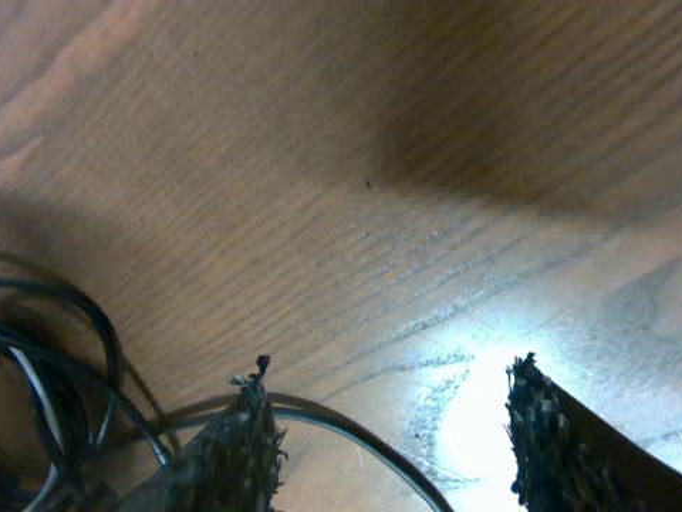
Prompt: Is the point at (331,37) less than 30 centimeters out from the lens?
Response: yes

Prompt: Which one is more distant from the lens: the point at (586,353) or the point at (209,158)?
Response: The point at (209,158) is further.

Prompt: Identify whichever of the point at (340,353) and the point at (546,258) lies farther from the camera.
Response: That would be the point at (340,353).

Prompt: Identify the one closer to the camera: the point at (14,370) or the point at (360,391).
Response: It looks like the point at (360,391) is nearer.

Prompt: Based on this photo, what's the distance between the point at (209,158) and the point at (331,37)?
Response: ~6.8 centimeters

